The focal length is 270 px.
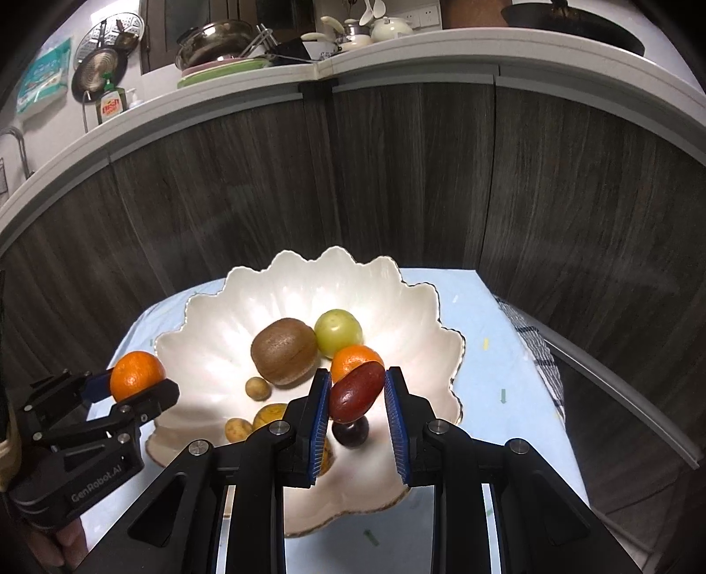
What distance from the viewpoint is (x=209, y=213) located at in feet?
1.475

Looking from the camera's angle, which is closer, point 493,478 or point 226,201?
point 493,478

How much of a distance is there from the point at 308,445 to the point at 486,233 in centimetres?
37.4

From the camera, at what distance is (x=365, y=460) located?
7.42 inches

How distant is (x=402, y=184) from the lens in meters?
0.435

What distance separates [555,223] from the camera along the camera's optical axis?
0.841 ft

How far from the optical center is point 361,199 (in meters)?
0.545

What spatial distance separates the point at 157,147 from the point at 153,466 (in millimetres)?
479

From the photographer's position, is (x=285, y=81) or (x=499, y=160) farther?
(x=285, y=81)

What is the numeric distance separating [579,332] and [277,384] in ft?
1.272

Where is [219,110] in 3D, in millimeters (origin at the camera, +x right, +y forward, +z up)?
(-251, 352, 354)

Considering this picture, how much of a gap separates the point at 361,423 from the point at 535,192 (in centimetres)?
31.7

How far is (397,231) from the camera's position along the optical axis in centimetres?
51.0

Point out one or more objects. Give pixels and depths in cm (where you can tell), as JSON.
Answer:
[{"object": "white countertop", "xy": [397, 57]}, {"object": "green dish-soap bottle", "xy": [110, 103]}, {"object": "checked towel", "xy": [538, 353], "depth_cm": 25.2}, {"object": "dark red oval fruit", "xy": [357, 390], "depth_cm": 10.9}]

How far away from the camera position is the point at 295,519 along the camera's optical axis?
0.127 metres

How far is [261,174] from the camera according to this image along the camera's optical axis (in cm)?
47.9

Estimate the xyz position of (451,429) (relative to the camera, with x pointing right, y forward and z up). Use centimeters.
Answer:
(2.9, 7.4, -3.8)

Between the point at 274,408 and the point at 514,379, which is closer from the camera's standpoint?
the point at 274,408
